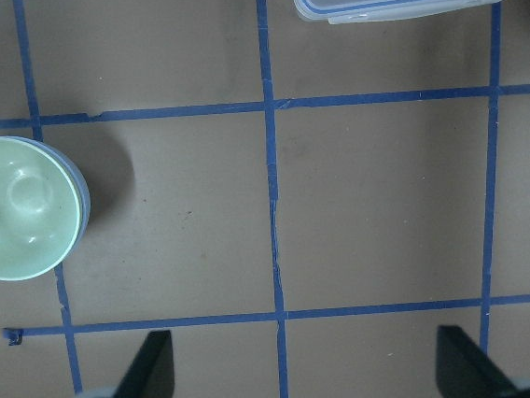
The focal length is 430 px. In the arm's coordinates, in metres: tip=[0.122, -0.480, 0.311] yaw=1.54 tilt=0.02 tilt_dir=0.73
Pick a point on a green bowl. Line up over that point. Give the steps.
Green bowl: at (28, 220)
Going straight down, the gripper lands at: (277, 197)
Gap right in the image ≈ -0.266 m
Gap up in the image ≈ -0.016 m
Image right, in the arm's axes = (cos(yaw), sin(yaw)) = (cos(1.54), sin(1.54)) = (0.031, 1.000)
Image up, in the arm's axes = (-sin(yaw), cos(yaw)) = (-1.000, 0.031)
Move = gap right * image right + gap up * image up = -0.266 * (0.031, 1.000) + (-0.016) * (-1.000, 0.031) = (0.008, -0.266) m
Goal = tip + move = (0.122, -0.480) + (0.008, -0.266) = (0.130, -0.746) m
Length of the move = sqrt(0.008^2 + (-0.266)^2) = 0.266 m
Lined up to begin with (within 0.02 m)? 0.266 >= 0.02, so no
